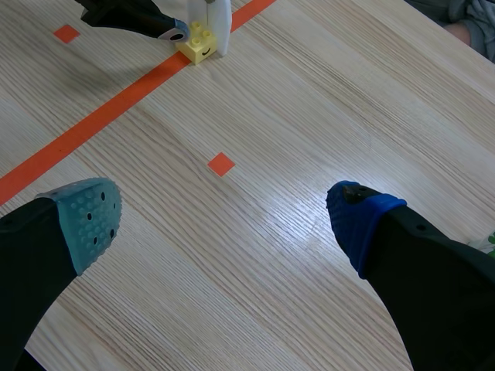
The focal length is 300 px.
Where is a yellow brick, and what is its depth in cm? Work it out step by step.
Location: (199, 46)
Endpoints: (186, 56), (209, 30)
Size in pixels = sqrt((209 - 186)^2 + (56 - 30)^2) = 35 px
True size ≈ 3.6 cm
Depth = focal length * true size / size in pixels = 300 * 3.6 / 35 = 30.9 cm
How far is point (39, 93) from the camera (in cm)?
28.8
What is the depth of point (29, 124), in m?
0.28
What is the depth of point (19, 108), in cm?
27.9
